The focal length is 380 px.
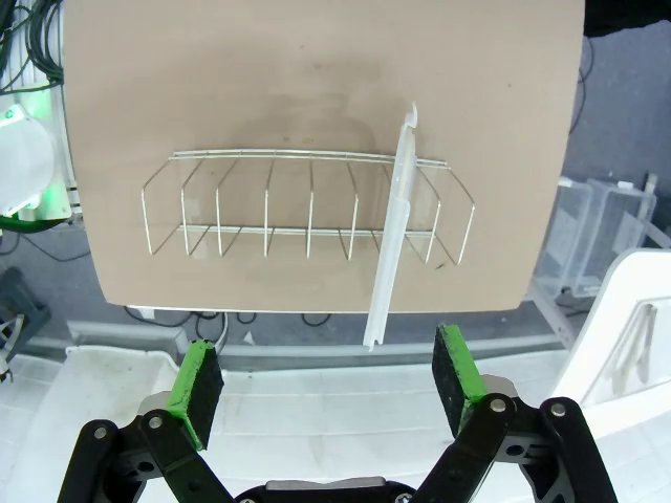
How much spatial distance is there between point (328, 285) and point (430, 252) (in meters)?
0.132

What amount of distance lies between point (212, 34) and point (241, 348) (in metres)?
1.551

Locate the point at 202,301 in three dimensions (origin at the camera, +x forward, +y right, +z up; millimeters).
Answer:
(472, -172, -55)

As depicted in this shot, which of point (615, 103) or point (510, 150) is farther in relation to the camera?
point (615, 103)

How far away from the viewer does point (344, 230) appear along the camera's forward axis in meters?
0.434

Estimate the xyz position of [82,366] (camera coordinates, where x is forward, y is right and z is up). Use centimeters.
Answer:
(144.4, -117.3, -50.0)

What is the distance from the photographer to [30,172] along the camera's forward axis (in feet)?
1.456

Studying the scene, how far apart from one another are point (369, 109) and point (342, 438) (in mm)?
1302

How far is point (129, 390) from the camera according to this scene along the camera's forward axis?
136.7 cm

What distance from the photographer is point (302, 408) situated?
1.491 meters

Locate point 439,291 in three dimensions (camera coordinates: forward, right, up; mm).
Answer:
(491, 138, -44)

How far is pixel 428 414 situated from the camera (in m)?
1.471

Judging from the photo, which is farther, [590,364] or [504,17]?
[590,364]

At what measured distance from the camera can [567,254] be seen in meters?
1.377

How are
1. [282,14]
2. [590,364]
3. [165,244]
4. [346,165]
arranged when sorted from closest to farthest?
[282,14] < [346,165] < [165,244] < [590,364]

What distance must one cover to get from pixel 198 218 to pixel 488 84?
0.357 m

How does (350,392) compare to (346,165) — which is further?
(350,392)

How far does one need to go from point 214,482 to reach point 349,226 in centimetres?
37.5

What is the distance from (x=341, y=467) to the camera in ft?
4.084

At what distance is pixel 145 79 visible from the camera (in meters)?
0.335

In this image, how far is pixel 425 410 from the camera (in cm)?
149.7

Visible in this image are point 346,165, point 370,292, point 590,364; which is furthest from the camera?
point 590,364

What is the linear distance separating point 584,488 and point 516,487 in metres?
1.473
